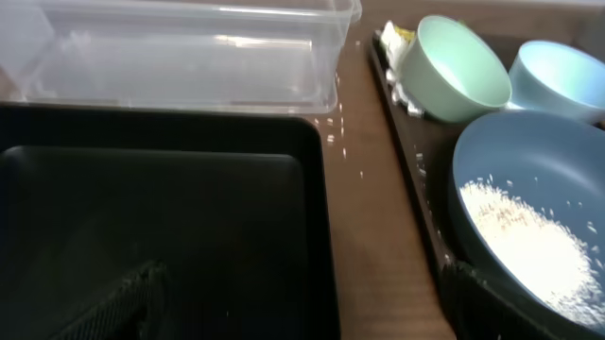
[INFO] the mint-green bowl seen at x=474, y=88 forward offset from the fingertips along the tool axis: 28.2 cm.
[INFO] the black tray seen at x=187, y=190 forward offset from the fingertips along the tool axis: 14.0 cm.
[INFO] the black tray seen at x=187, y=190 left/right of gripper: Left.
[INFO] the mint-green bowl seen at x=474, y=88 lateral side relative to the gripper: Right.
[INFO] the mint-green bowl seen at x=474, y=88 vert. offset from the gripper axis, wrist cam: Up: 0.4 cm.
